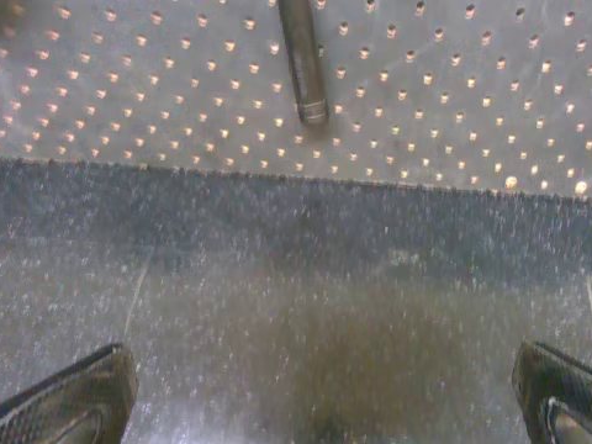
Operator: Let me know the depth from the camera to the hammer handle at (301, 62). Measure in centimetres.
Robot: 22.9
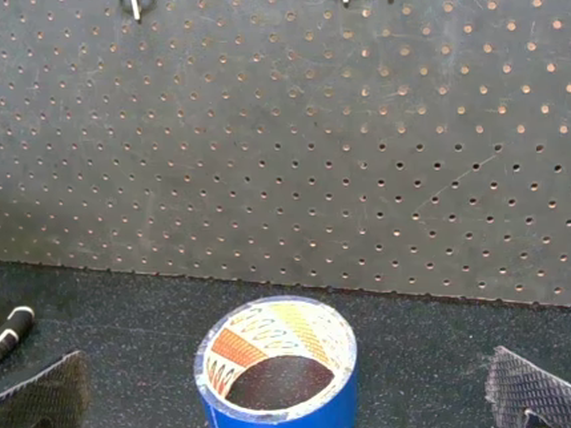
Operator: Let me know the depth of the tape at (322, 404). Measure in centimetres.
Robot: 20.5
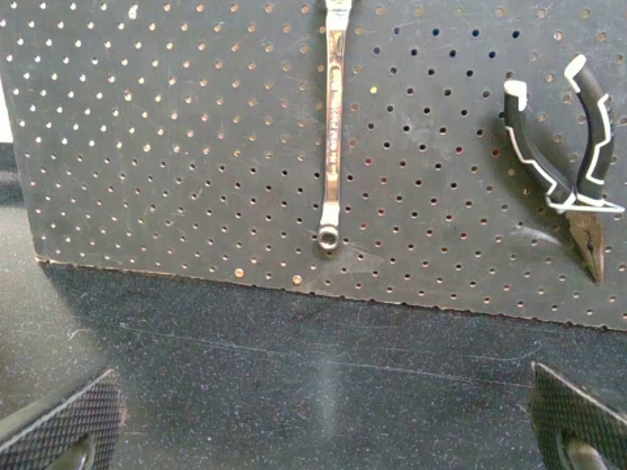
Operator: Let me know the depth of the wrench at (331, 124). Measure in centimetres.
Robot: 31.2
